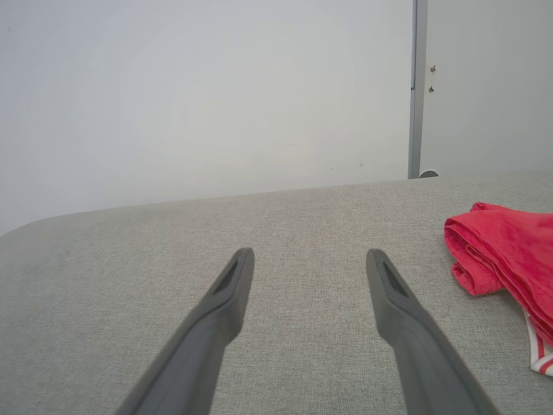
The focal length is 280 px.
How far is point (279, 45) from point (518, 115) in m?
0.493

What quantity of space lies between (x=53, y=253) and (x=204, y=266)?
279 mm

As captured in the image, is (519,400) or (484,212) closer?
(519,400)

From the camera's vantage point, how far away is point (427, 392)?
5.9cm

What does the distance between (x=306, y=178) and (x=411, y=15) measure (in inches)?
14.36

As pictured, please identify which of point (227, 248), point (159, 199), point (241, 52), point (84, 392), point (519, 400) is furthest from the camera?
point (159, 199)

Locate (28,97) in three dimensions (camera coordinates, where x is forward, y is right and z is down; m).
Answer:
(0.694, -0.576, -0.256)

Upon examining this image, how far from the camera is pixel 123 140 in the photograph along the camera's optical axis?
2.302 feet

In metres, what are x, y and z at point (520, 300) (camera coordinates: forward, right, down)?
(0.185, 0.178, 0.068)

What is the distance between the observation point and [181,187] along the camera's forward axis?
73.4cm

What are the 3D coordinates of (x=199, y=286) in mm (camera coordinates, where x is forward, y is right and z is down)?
(295, -77, 80)

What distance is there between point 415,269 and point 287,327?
0.127 metres

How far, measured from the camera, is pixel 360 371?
0.625ft

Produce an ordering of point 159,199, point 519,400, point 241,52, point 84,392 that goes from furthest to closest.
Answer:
point 159,199 → point 241,52 → point 84,392 → point 519,400

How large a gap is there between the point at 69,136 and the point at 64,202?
218 mm

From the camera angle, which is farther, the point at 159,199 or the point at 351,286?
the point at 159,199

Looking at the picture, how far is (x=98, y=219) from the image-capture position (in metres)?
0.528

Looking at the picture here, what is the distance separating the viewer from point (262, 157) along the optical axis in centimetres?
64.7

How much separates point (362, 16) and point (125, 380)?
0.587m

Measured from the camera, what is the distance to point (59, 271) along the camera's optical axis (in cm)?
38.9

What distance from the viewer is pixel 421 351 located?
0.219ft

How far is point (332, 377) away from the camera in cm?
19.2

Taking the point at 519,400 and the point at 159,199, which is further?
the point at 159,199
